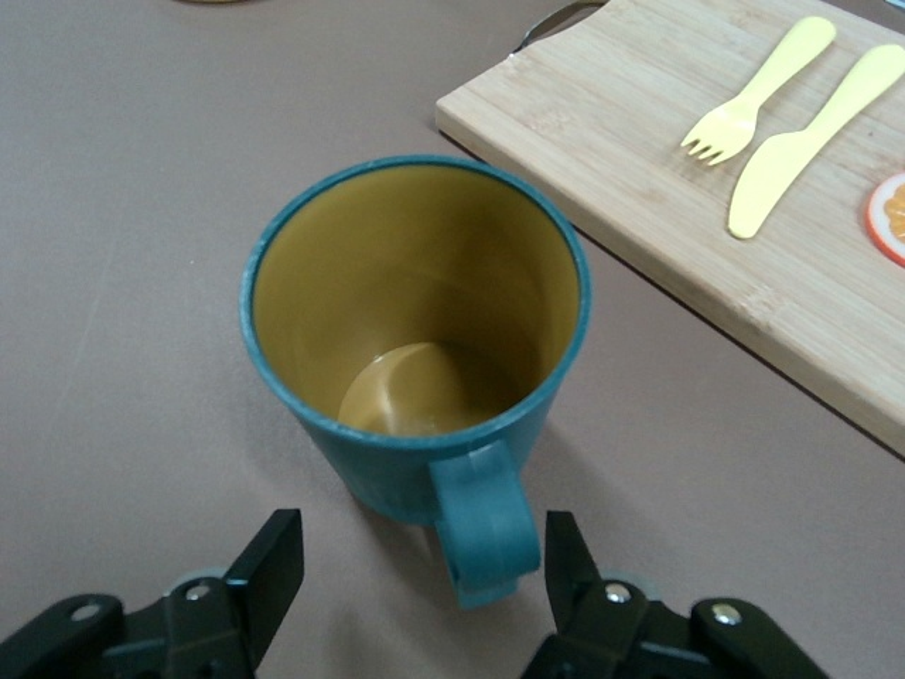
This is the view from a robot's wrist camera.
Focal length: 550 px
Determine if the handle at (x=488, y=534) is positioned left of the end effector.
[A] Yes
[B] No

B

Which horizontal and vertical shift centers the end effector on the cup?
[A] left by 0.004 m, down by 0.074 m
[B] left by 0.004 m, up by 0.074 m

B

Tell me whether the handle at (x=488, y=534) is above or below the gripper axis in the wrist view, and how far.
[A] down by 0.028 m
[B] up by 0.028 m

B

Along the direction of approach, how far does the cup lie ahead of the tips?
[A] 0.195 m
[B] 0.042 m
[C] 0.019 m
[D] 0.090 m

B

